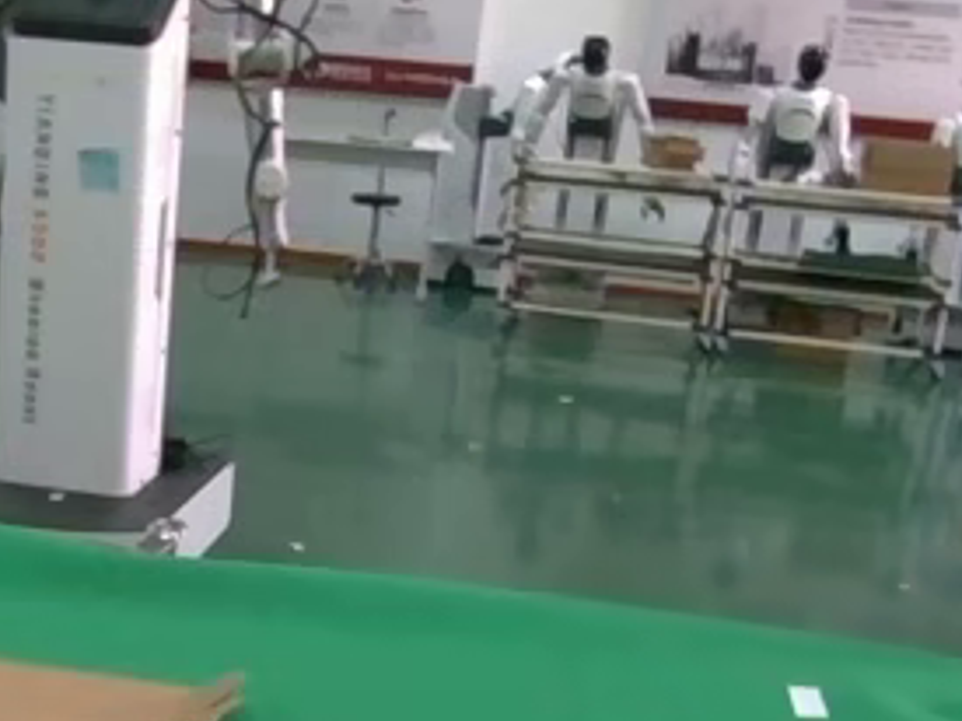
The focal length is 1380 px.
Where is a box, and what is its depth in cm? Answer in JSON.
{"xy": [897, 166], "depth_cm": 585.4}
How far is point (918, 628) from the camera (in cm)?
308.2
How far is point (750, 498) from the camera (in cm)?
395.3
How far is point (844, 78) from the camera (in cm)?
614.7
